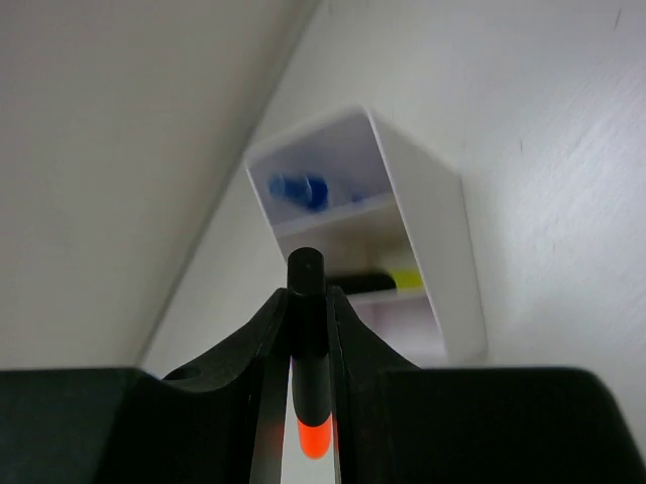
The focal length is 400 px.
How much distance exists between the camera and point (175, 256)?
527 millimetres

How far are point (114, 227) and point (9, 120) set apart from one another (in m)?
0.147

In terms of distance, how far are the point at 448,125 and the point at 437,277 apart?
0.493 feet

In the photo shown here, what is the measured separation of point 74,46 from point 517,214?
0.376 meters

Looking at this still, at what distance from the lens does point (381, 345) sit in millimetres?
90

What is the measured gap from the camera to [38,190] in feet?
1.221

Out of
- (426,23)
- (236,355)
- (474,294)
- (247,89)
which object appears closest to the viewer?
(236,355)

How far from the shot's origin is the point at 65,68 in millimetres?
331

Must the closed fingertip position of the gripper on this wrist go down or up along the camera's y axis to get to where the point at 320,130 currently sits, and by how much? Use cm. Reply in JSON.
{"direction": "up", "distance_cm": 8.3}

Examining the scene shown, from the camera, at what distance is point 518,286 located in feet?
0.916

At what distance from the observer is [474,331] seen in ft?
0.871

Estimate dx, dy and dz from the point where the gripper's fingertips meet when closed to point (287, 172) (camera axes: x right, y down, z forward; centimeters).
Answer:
(-1.9, -6.5, 10.7)

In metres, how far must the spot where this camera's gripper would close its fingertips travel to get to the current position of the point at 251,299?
0.316

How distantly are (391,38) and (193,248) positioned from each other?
13.75 inches

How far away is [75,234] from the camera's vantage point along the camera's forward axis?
0.420 metres

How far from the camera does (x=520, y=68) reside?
0.292 meters

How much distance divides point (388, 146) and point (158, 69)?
0.277 m

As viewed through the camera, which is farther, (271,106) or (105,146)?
(271,106)

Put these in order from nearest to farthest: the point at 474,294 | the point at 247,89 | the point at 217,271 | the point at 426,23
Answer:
1. the point at 474,294
2. the point at 426,23
3. the point at 247,89
4. the point at 217,271

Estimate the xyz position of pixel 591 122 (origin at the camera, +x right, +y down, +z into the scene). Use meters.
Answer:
(0.176, -0.081, 0.260)

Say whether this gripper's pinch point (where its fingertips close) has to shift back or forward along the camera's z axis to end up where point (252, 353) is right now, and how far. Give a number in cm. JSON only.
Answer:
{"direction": "back", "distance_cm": 6.3}

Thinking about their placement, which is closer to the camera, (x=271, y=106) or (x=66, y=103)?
(x=66, y=103)

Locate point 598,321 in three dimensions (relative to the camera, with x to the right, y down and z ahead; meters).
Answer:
(0.172, 0.048, 0.248)

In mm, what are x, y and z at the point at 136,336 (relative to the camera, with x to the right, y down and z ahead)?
(-268, 130, 565)

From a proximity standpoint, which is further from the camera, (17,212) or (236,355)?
(17,212)

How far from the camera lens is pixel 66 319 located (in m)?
0.474

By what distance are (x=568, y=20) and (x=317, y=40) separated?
0.794 ft
